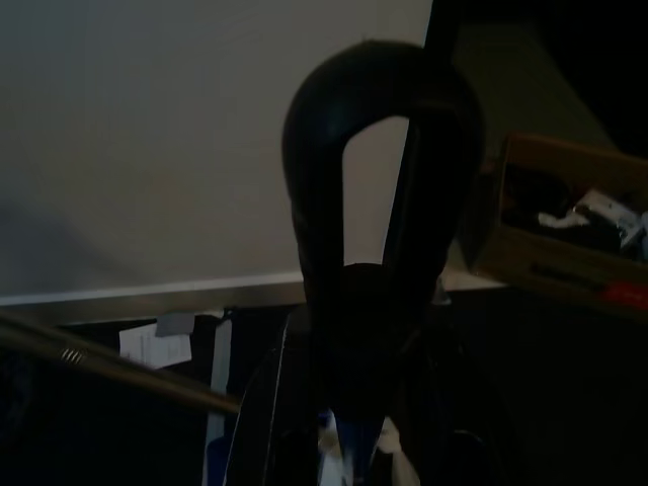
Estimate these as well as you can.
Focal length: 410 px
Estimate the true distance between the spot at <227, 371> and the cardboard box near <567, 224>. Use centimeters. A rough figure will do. 76 cm
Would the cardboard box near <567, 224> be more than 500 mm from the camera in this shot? yes
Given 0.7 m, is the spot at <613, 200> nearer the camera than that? no
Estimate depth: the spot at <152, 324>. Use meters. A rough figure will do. 0.83 m
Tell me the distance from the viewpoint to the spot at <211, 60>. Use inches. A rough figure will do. 17 in
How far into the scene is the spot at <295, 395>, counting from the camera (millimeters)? 71 mm
